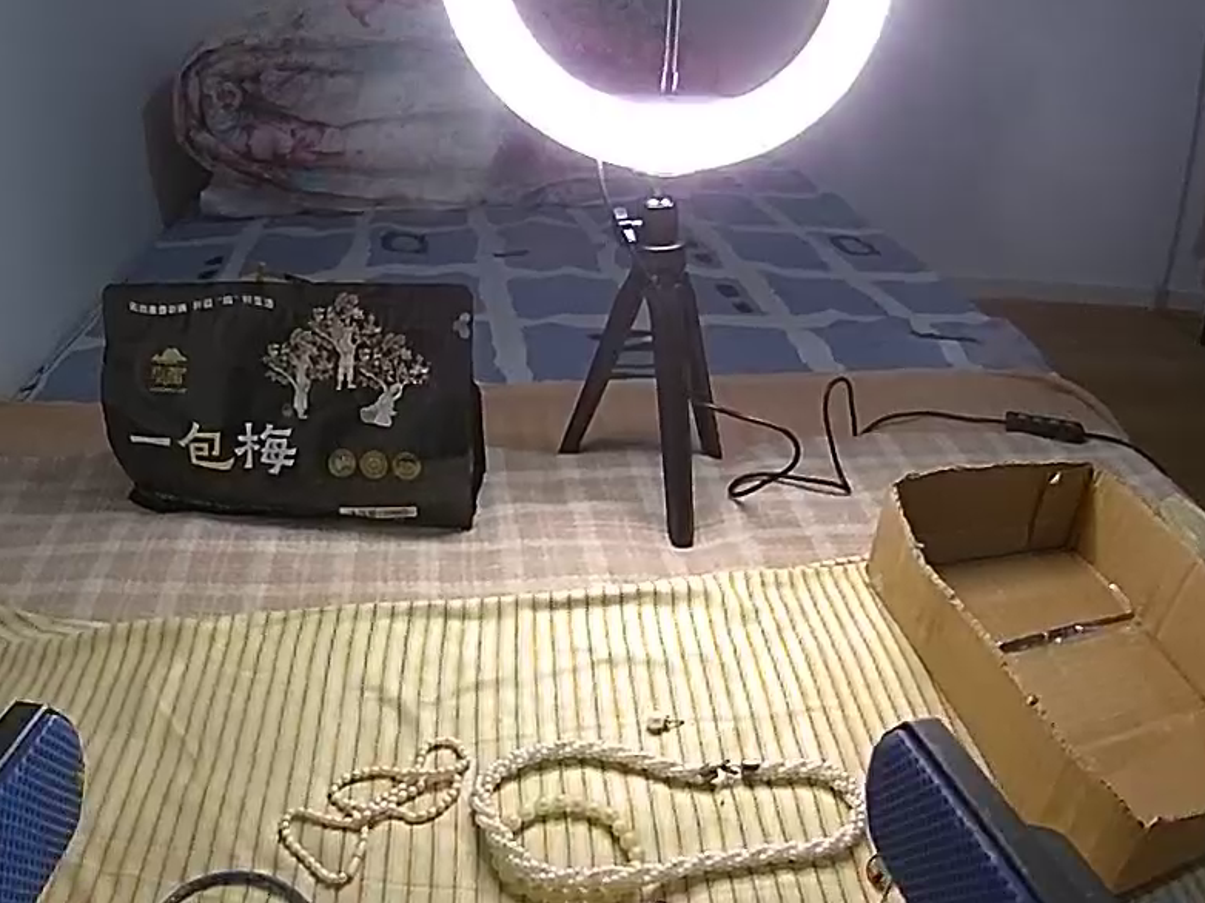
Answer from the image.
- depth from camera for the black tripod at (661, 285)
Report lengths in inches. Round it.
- Roughly 22 in from the viewpoint.
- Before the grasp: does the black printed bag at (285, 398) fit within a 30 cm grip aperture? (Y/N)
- Y
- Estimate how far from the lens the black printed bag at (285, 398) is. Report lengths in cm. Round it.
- Estimated at 56 cm.
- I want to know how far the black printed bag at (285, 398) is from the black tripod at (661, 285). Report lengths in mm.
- Estimated: 234 mm.
